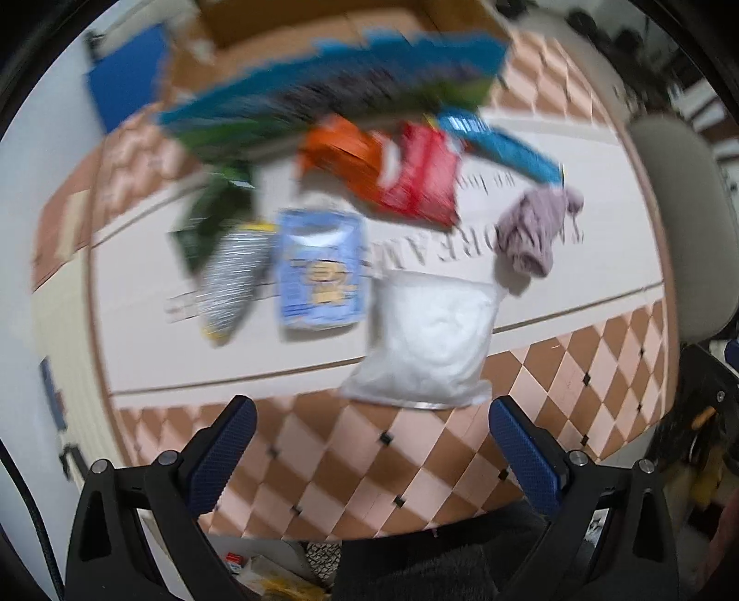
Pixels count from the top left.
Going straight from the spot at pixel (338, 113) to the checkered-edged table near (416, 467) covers 35.0 cm.
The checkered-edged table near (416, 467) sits 24.0 cm from the camera.
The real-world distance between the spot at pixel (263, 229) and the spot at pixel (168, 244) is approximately 12.4 cm.
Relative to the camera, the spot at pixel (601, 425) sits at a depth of 23.4 cm.
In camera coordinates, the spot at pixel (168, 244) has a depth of 24.4 cm.
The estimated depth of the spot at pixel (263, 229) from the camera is 23.4 cm.
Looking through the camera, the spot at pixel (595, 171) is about 22.8 cm away.
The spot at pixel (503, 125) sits 23.1 cm from the camera.
